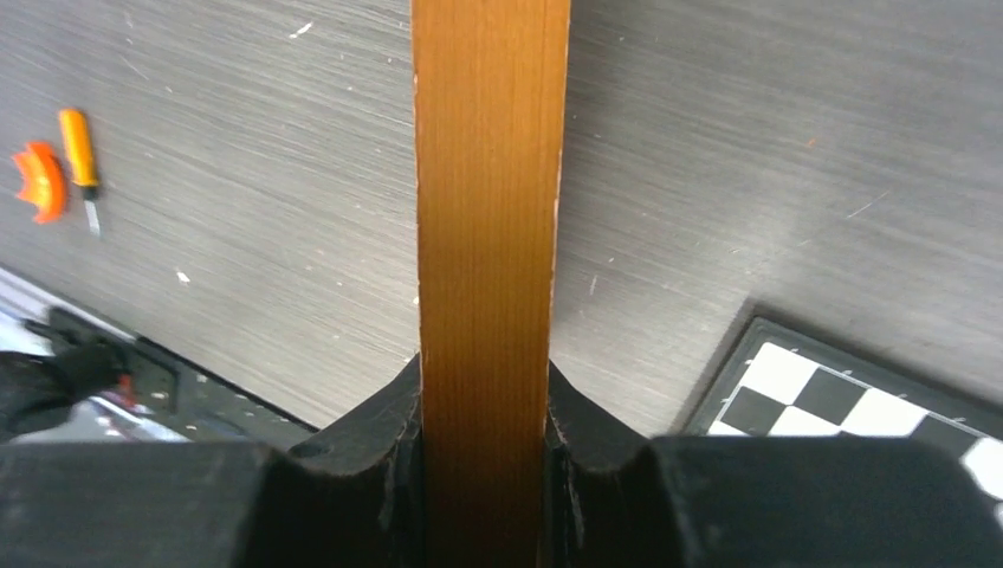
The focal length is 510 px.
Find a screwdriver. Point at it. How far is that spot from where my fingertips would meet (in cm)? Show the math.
Where the fingertips would meet: pixel (485, 352), depth ≈ 14.9 cm
Screwdriver: pixel (71, 117), depth ≈ 50.5 cm
Forward = object depth − fingertip depth = 50.5 − 14.9 = 35.6 cm
Right of the fingertips ≈ -42.0 cm
Down from the fingertips ≈ -19.0 cm
Straight-line distance = √(forward² + right² + down²) = √(35.6² + (-42.0)² + (-19.0)²) = 58.2 cm
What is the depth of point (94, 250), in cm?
57.3
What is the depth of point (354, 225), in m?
0.453
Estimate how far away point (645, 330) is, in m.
0.399
